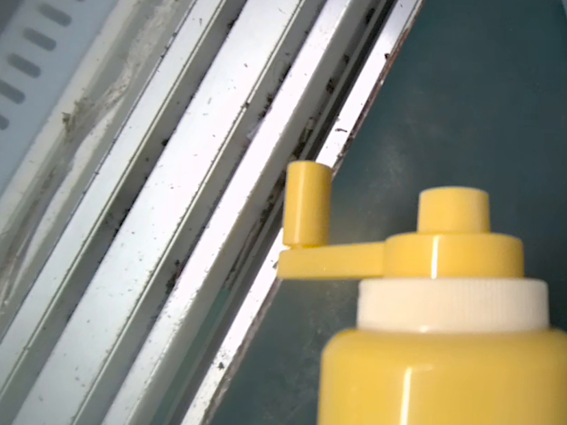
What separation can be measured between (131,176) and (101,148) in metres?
0.016

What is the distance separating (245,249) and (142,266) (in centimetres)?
3.6

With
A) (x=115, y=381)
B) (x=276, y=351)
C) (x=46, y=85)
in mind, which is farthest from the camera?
(x=46, y=85)

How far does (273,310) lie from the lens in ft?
0.548

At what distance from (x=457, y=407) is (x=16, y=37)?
22.3 cm

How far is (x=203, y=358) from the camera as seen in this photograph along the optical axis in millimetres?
175

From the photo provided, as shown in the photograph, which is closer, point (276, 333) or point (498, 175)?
point (498, 175)

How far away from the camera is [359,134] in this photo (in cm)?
16.5

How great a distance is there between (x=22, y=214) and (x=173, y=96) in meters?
0.066

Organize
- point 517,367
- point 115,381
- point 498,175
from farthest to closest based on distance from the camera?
point 115,381 > point 498,175 > point 517,367

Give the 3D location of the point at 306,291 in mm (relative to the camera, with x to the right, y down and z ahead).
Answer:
(9, 25, 163)

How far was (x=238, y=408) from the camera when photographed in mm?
166

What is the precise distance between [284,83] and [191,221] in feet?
0.184

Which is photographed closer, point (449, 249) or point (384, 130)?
point (449, 249)

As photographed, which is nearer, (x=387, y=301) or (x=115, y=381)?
(x=387, y=301)

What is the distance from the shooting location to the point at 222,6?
192 mm

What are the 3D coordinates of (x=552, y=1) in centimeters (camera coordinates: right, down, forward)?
(9.3, -7.1, 14.3)

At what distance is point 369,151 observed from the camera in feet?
0.532

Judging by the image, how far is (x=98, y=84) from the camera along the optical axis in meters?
0.205

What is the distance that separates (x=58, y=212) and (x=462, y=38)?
15.6cm

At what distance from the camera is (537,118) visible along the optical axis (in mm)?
139

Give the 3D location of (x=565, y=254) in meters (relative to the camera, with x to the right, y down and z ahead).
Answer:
(0.088, 0.013, 0.128)

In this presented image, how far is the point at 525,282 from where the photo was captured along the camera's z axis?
0.231 feet
